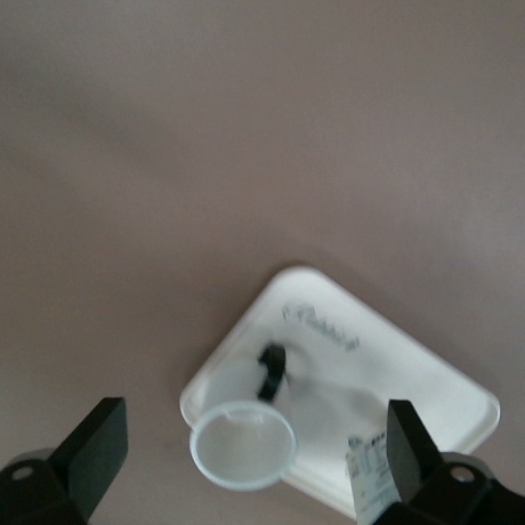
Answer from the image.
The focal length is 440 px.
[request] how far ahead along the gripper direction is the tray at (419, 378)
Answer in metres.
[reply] 0.302 meters
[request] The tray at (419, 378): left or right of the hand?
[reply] Right
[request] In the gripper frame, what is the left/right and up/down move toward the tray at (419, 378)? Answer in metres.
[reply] Right: 0.155 meters, down: 0.096 meters
